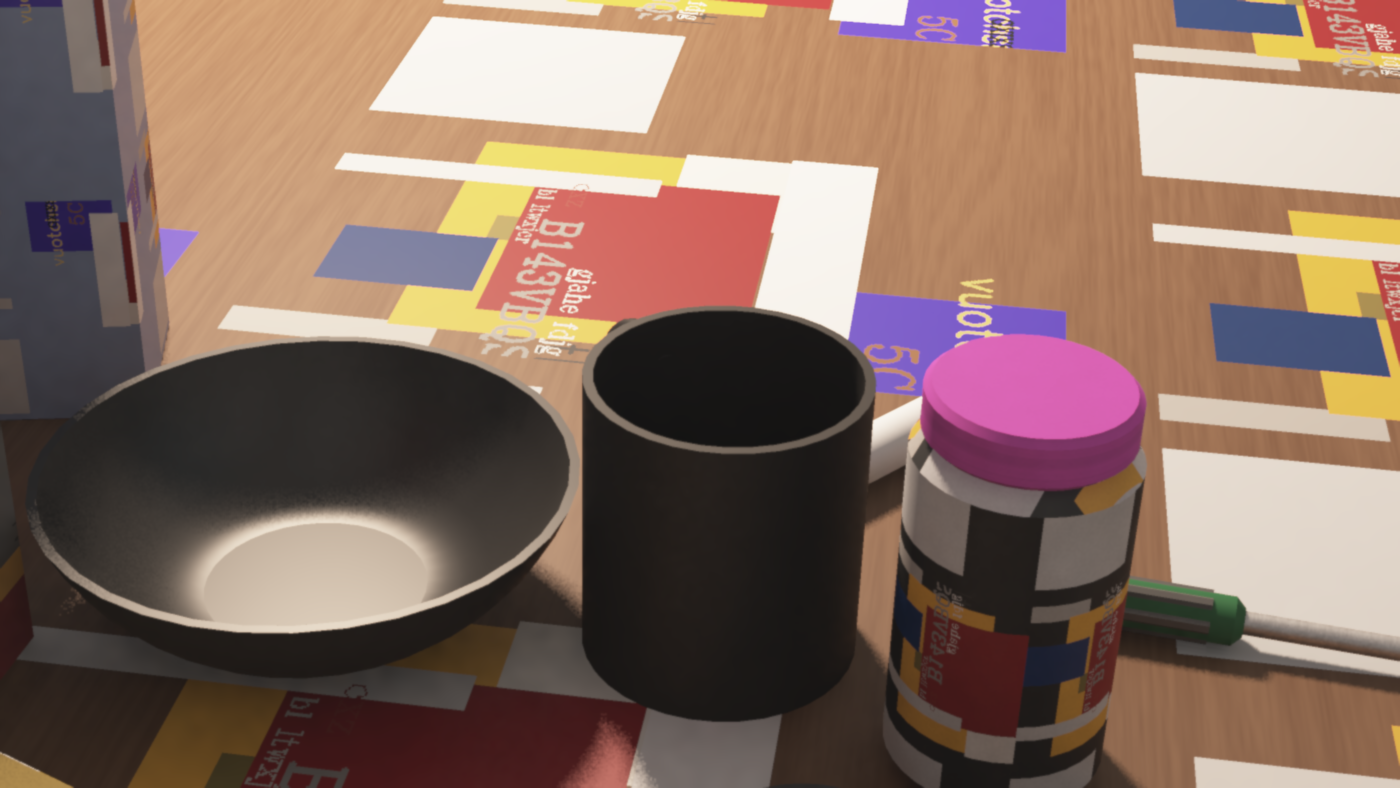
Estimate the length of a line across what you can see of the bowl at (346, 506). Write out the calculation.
True span ≈ 15.5 cm
Endpoints: (26, 506), (570, 506)
Span in the image = 570 − 26 = 544 px
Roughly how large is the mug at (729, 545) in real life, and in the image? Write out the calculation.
True span ≈ 12.1 cm
Endpoints: (729, 305), (729, 721)
Span in the image = 721 − 305 = 416 px
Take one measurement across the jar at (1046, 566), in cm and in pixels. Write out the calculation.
True span ≈ 5.9 cm
Endpoints: (898, 553), (1129, 574)
Span in the image = √((1129 − 898)² + (574 − 553)²) = 232 px
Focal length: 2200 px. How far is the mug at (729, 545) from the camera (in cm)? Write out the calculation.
Distance from the camera = focal length × true span ÷ span in the image = 2200 × 12.1 ÷ 416 = 64.0 cm
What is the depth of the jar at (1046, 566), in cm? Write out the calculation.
Distance from the camera = focal length × true span ÷ span in the image = 2200 × 5.9 ÷ 232 = 55.9 cm
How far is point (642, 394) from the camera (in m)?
0.65
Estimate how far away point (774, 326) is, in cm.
64.5
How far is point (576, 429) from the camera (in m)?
0.76
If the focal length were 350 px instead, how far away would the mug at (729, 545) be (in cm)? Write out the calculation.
Distance from the camera = focal length × true span ÷ span in the image = 350 × 12.1 ÷ 416 = 10.2 cm
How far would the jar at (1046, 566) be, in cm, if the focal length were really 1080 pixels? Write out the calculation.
Distance from the camera = focal length × true span ÷ span in the image = 1080 × 5.9 ÷ 232 = 27.5 cm
